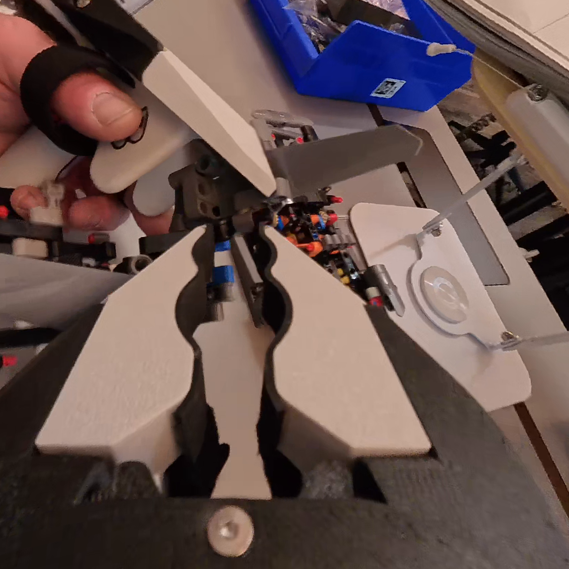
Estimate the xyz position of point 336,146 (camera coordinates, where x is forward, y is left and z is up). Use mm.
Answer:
(139, -17, 50)

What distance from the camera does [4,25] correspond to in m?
0.133

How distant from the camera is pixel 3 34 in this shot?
0.434ft

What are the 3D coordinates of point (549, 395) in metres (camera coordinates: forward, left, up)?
(0.455, -0.271, -0.115)

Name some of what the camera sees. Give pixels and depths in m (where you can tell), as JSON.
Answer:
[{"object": "blue bin", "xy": [361, 20]}, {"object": "blue pin", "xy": [222, 270]}, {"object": "lens", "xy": [440, 293], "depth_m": 0.416}, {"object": "grey panel", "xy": [341, 154], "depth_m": 0.138}, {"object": "dark bar", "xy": [250, 283]}]

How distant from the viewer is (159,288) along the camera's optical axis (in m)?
0.095

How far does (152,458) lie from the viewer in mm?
68

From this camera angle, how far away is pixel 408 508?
0.060 m

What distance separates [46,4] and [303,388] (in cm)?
19.2

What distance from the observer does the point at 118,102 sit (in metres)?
0.134

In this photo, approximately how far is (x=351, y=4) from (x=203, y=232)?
51.8 cm

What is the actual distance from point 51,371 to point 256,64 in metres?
0.471

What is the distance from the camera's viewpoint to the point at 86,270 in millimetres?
123

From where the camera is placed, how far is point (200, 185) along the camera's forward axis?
0.149 m
